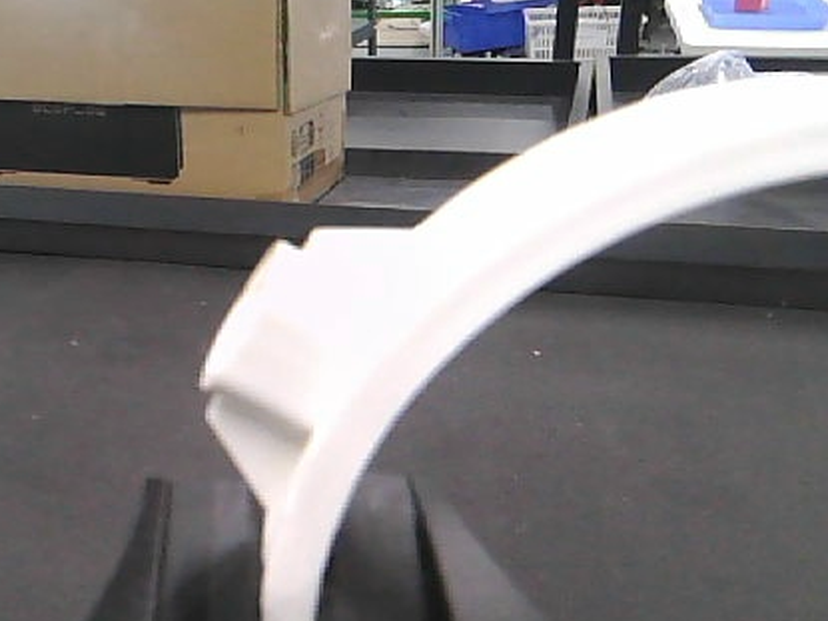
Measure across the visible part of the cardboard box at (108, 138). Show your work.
Physical size ≈ 8.4 cm
Endpoints: (108, 106), (108, 190)
Size in pixels = 190 - 106 = 84 px
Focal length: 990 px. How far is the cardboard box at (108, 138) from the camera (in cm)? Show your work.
Distance = focal length * physical size / size in pixels = 990 * 8.4 / 84 = 99.0 cm
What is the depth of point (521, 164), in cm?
10.5
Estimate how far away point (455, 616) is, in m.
0.082
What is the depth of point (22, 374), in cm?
83.3
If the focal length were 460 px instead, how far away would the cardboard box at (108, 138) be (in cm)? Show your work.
Distance = focal length * physical size / size in pixels = 460 * 8.4 / 84 = 46.0 cm
